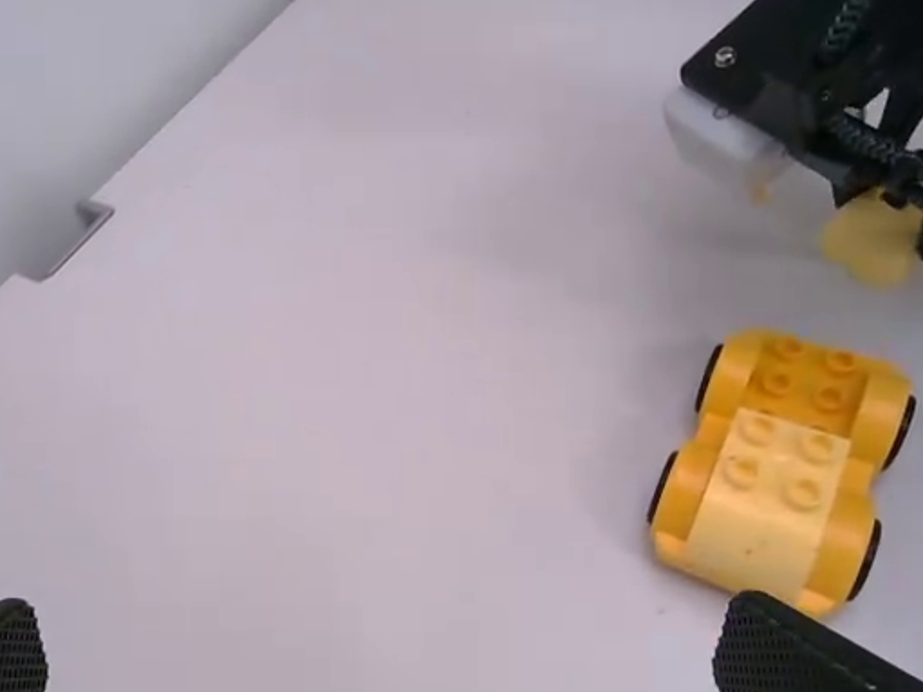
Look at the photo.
- Of right or left, which half of the picture lacks the pale yellow block at <766, 506>?
- left
- If the photo were rotated a quarter turn counterclockwise, would the pale yellow block at <766, 506> end up nearer the bottom or top?
- top
